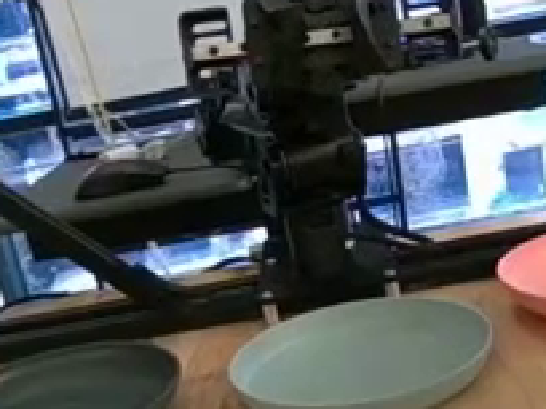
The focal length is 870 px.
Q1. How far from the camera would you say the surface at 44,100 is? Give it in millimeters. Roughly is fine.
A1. approx. 3108 mm

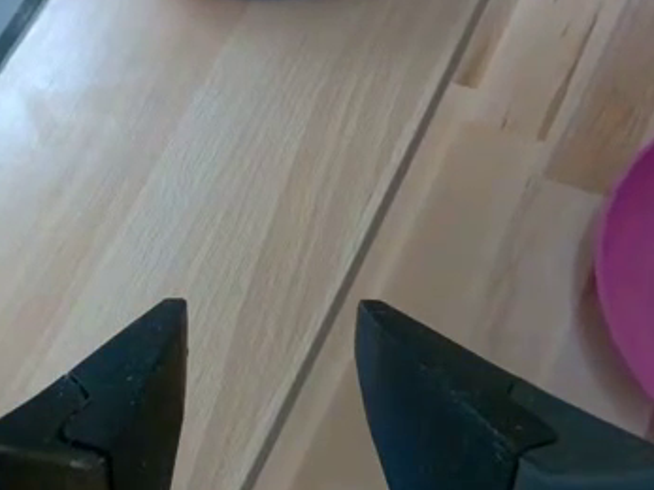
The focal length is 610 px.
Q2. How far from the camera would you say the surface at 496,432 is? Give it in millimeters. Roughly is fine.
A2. approx. 67 mm

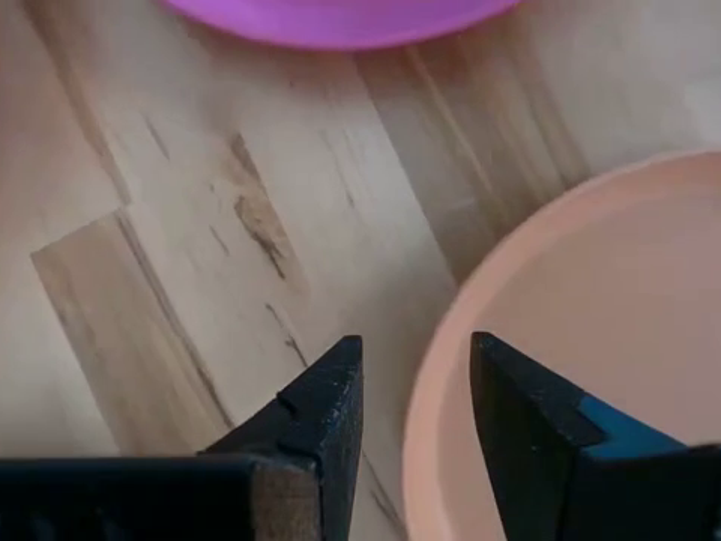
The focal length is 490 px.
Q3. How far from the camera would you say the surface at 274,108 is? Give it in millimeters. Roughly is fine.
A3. approx. 164 mm

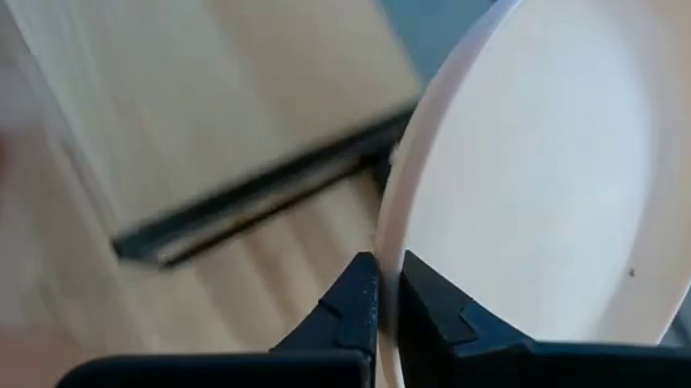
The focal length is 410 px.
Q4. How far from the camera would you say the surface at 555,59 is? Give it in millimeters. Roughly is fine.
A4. approx. 125 mm

